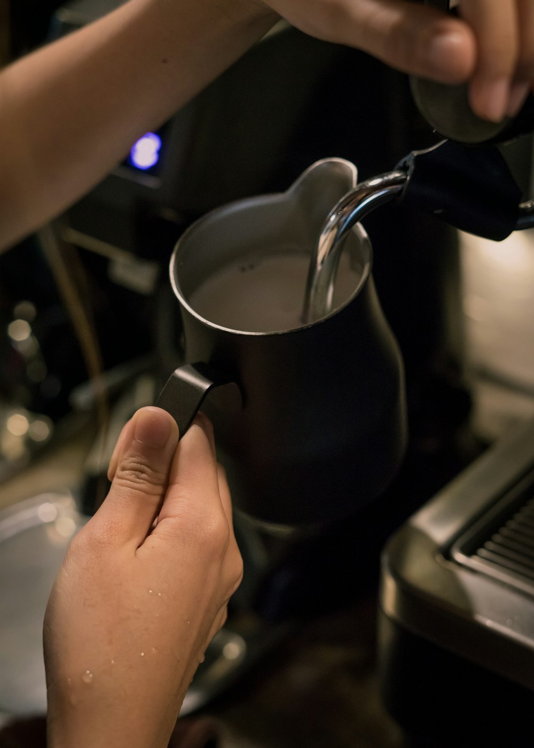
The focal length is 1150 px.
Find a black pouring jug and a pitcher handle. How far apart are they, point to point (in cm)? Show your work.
Black pouring jug: pixel (288, 365), depth ≈ 40.7 cm
Pitcher handle: pixel (191, 392), depth ≈ 40.8 cm
Difference in the image plane ≈ 3.6 cm
Depth difference = 40.8 - 40.7 = 0.1 cm
Total distance = √(difference in the image plane² + depth difference²) = √(3.6² + 0.1²) = 3.6 cm
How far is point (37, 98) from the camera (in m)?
0.567
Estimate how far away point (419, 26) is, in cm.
34.7
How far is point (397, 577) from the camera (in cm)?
55.7
